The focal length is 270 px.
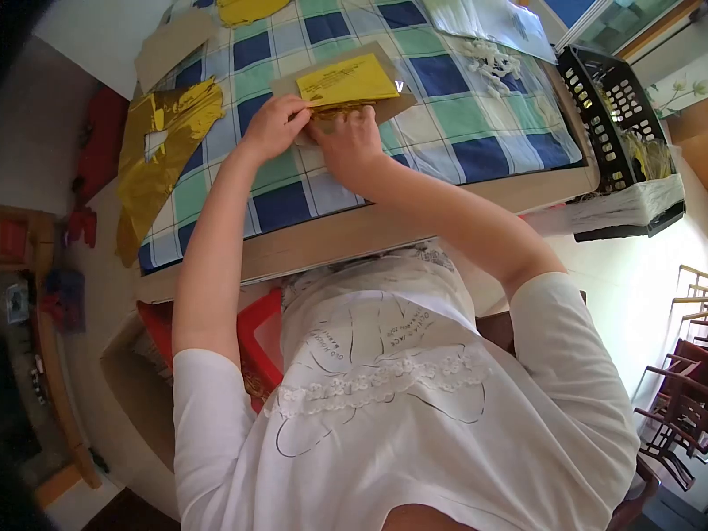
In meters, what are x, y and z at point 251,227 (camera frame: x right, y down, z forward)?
(-0.144, -0.052, 0.360)

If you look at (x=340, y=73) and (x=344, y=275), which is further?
(x=344, y=275)

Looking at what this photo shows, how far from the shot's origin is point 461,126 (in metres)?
0.343

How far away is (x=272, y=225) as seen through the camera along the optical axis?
1.182 feet

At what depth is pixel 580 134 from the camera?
1.110 feet

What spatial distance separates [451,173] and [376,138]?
0.121 metres

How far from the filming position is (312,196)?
352mm

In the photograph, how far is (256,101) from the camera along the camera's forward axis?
363 millimetres

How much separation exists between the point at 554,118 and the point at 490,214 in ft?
1.135

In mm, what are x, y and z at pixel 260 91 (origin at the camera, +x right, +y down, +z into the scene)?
(-160, -281, 359)

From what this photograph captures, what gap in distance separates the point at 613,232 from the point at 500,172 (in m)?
0.375

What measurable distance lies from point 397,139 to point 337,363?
302 mm

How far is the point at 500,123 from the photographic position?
13.37 inches

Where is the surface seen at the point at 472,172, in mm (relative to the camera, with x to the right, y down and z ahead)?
(165, -133, 344)

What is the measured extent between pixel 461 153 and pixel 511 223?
16.5cm

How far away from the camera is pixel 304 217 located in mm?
358

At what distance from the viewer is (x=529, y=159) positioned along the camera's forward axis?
33.0 centimetres

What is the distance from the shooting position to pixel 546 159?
1.095 feet

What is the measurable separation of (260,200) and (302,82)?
0.202m
